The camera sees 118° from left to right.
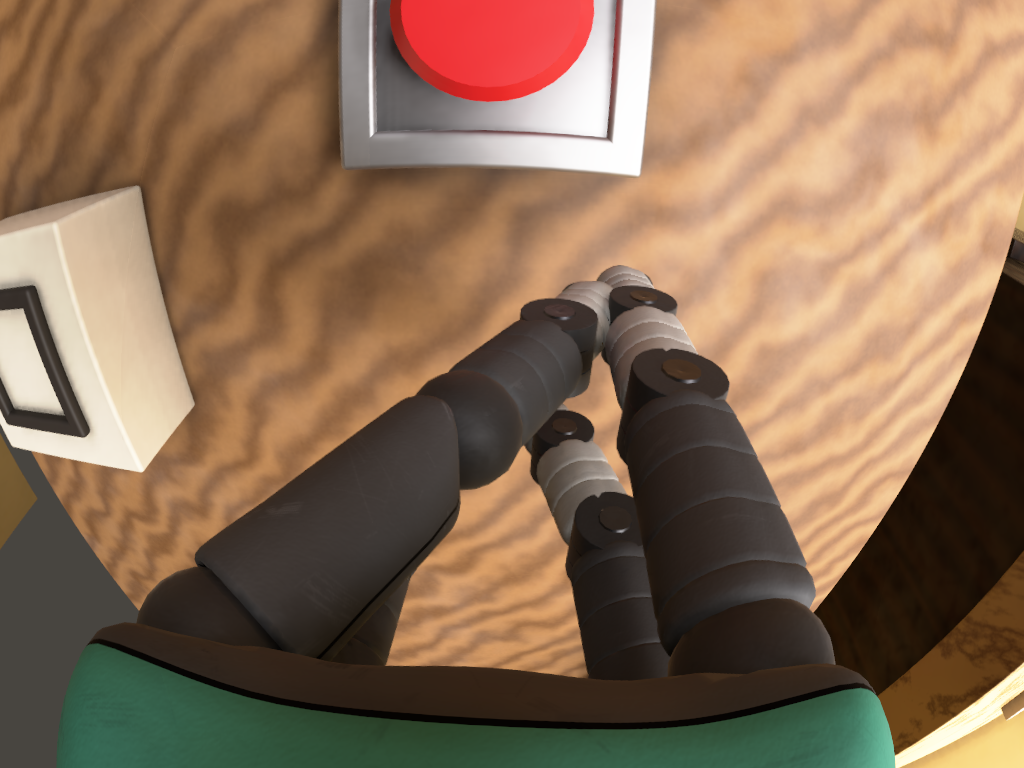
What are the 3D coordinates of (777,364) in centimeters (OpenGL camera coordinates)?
(11.6, 0.9, -19.6)

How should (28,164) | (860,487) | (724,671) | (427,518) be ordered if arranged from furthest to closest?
(860,487) → (28,164) → (427,518) → (724,671)

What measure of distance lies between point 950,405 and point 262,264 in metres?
0.607

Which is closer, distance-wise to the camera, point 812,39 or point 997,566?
point 812,39

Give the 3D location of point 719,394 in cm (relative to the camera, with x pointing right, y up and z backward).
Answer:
(3.4, -0.2, -7.6)

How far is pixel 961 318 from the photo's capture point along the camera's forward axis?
0.178 m

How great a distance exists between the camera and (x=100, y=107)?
13.2 centimetres

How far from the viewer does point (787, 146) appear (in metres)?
0.147

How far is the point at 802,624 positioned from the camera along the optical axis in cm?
4.0

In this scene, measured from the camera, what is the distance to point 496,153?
0.138 metres

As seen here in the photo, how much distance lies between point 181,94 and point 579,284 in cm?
16.5

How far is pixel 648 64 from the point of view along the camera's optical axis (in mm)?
121

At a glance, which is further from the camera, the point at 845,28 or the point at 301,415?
the point at 301,415

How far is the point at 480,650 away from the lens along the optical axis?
0.330m

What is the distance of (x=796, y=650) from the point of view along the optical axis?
3.8cm

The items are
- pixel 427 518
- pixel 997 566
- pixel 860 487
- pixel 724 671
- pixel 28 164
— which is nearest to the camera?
pixel 724 671

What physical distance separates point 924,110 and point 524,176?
16.9 centimetres

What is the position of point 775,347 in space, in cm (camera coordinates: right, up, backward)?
(11.2, 1.6, -19.2)

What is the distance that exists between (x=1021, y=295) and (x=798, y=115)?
397 millimetres

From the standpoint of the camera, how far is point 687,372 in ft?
0.265

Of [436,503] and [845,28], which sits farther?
[845,28]

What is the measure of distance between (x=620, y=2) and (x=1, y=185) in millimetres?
293

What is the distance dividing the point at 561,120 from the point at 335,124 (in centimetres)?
7.7
